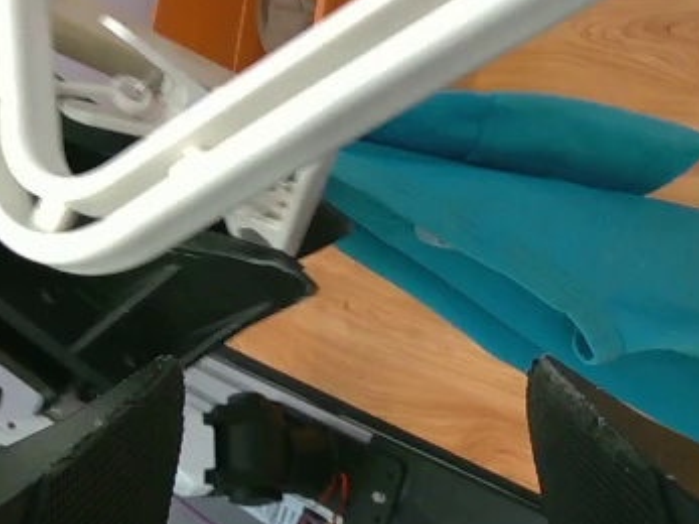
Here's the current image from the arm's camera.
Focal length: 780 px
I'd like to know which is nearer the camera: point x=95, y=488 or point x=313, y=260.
Point x=95, y=488

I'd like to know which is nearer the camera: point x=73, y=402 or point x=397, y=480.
Point x=73, y=402

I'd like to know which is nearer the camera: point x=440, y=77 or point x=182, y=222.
Point x=440, y=77

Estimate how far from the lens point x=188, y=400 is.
About 0.894 meters

